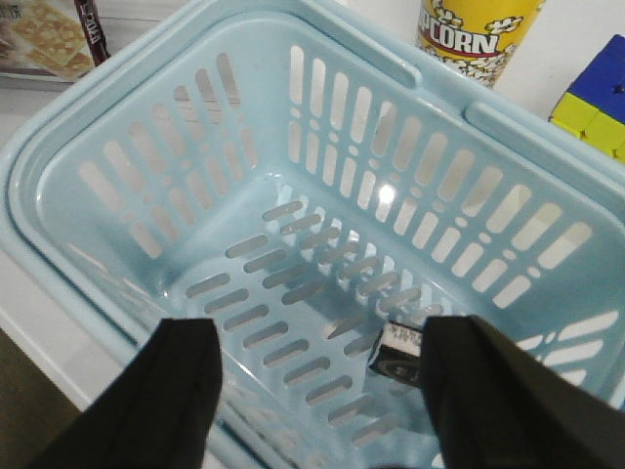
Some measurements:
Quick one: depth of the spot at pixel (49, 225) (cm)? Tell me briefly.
The spot at pixel (49, 225) sits 25.4 centimetres from the camera.
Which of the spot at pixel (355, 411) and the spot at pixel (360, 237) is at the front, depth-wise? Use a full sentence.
In this photo, of the spot at pixel (355, 411) and the spot at pixel (360, 237), the one closer to the camera is the spot at pixel (355, 411).
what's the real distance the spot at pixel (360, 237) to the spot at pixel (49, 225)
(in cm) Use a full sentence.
The spot at pixel (360, 237) and the spot at pixel (49, 225) sit about 24.7 centimetres from each other.
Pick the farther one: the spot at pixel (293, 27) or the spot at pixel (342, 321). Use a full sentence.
For the spot at pixel (293, 27) versus the spot at pixel (342, 321), the deeper object is the spot at pixel (342, 321).
